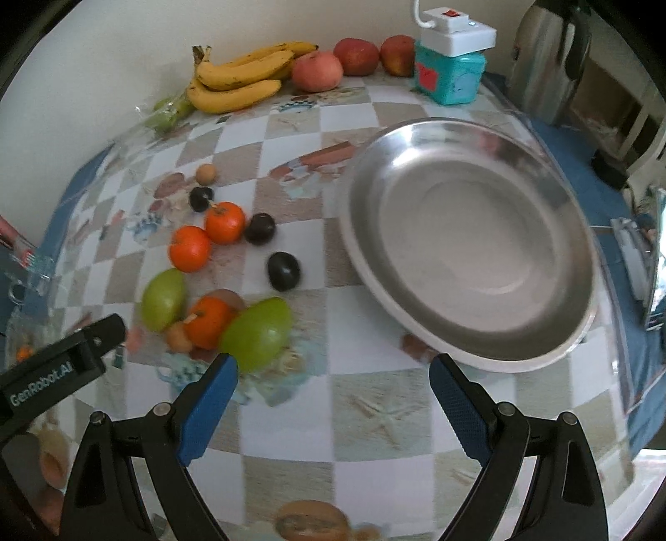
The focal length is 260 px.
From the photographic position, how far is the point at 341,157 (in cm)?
23.3

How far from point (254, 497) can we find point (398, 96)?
0.463m

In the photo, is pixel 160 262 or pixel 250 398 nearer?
pixel 250 398

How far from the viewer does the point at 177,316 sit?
0.178m

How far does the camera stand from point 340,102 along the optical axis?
273mm

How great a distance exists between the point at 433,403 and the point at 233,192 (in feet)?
0.848

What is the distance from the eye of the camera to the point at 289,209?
21.8 cm

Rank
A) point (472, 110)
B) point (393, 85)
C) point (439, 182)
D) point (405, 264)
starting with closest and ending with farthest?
1. point (405, 264)
2. point (439, 182)
3. point (472, 110)
4. point (393, 85)

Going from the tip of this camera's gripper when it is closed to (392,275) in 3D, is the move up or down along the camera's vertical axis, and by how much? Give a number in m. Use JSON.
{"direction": "up", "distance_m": 0.044}

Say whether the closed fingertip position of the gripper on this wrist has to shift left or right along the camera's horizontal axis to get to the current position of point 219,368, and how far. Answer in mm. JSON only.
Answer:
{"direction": "left", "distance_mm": 46}

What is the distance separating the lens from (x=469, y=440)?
0.066 m

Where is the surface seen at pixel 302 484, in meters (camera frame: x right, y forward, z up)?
(-0.020, 0.136, -0.137)

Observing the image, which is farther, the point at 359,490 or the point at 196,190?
the point at 196,190

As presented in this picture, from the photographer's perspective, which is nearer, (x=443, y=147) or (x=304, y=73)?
(x=443, y=147)

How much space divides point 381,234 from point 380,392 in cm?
11.7

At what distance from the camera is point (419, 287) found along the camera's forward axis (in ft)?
0.583

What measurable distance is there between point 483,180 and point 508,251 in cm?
8.0

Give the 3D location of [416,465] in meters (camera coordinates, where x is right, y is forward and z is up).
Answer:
(0.057, 0.133, -0.120)

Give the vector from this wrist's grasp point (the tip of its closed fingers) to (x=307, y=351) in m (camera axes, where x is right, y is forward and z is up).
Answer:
(-0.018, 0.043, -0.009)

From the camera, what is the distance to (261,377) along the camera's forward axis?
0.169 m

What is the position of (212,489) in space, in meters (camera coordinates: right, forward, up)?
(-0.094, 0.137, -0.161)

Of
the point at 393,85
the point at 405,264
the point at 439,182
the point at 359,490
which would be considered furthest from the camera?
the point at 393,85

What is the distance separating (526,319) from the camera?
156 millimetres

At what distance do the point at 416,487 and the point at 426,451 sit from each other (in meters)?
0.028

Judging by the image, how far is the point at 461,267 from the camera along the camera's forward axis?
0.591 feet

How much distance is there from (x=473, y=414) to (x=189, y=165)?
0.366m

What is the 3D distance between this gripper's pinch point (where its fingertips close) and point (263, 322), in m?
0.052
